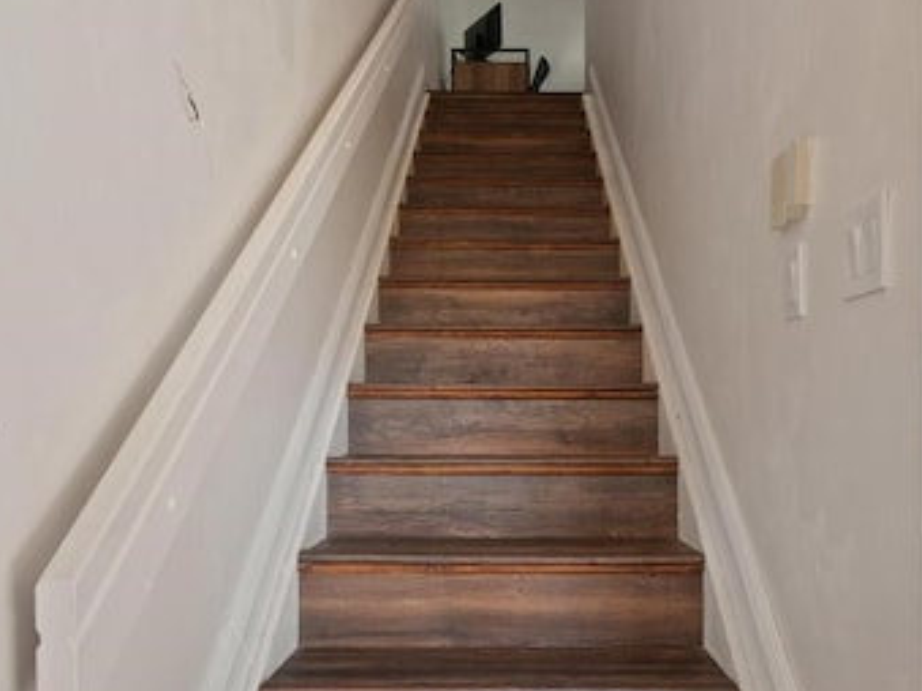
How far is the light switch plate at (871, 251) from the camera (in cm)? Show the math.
Opposite edges: (873, 194), (873, 294)
Physical size ≈ 11.3 cm
Apparent size = 294 - 194 = 100 px
Focal length ≈ 870 px
Distance = focal length · physical size / apparent size = 870 · 11.3 / 100 = 98.3 cm
